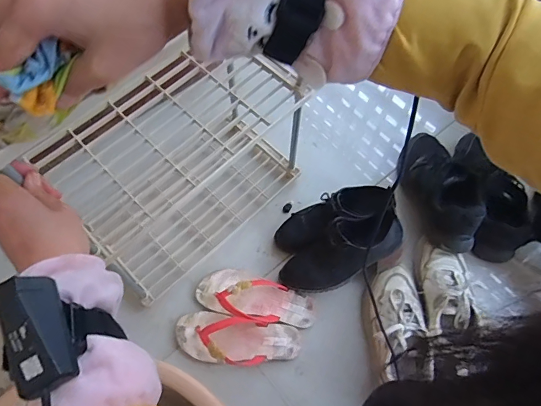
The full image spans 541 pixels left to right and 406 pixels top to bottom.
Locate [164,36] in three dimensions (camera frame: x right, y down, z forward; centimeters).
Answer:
(-6.6, -10.4, 26.0)

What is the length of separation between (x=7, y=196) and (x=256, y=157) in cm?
63.0

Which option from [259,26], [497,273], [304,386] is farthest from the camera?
[497,273]

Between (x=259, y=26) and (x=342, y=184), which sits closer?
(x=259, y=26)

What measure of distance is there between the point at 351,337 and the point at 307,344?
0.083 m

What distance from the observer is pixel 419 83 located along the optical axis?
0.279m

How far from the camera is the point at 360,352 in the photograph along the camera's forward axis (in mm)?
770

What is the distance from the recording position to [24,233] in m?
0.328

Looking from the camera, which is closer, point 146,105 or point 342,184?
point 146,105

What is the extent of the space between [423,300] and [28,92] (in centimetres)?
70.4

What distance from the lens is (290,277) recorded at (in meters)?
0.780

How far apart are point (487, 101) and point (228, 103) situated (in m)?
0.544

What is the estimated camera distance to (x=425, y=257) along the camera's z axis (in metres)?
0.810

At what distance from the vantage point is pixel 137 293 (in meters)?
0.790

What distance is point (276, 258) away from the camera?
0.861 m

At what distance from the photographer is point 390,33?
0.832 ft

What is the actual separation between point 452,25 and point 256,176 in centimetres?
69.4

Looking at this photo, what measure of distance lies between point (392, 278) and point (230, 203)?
362 mm

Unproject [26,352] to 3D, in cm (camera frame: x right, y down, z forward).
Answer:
(-14.5, 8.9, 24.8)

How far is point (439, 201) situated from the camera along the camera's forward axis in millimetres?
769

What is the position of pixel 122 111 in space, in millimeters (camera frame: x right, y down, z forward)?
(-235, -146, 664)

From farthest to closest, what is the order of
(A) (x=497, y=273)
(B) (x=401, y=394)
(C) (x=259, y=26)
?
1. (A) (x=497, y=273)
2. (B) (x=401, y=394)
3. (C) (x=259, y=26)

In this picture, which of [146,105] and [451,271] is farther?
[451,271]
